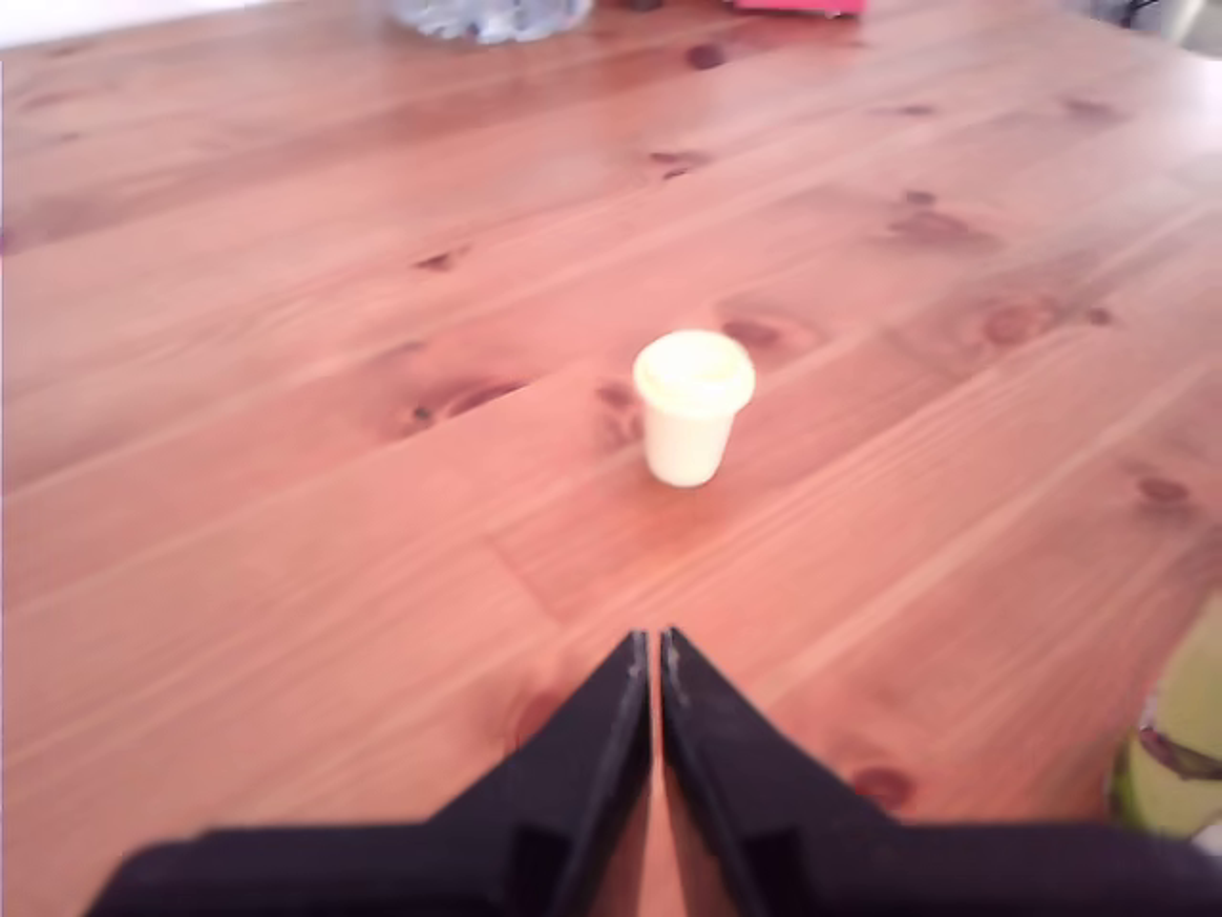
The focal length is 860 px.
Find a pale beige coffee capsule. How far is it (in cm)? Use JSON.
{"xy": [692, 407], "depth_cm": 25.3}
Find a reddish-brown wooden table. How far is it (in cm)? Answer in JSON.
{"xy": [287, 478], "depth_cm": 27.8}
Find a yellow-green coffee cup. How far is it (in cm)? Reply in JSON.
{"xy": [1177, 749], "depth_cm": 18.4}
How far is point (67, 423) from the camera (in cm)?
29.1
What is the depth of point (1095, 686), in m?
0.237
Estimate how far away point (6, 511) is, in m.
0.263
